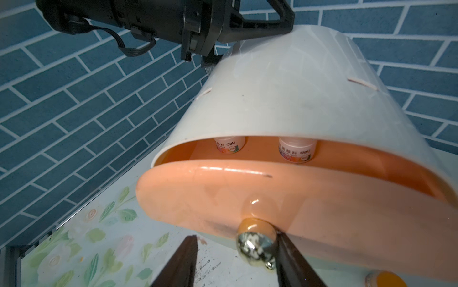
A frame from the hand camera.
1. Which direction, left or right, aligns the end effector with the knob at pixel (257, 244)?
right
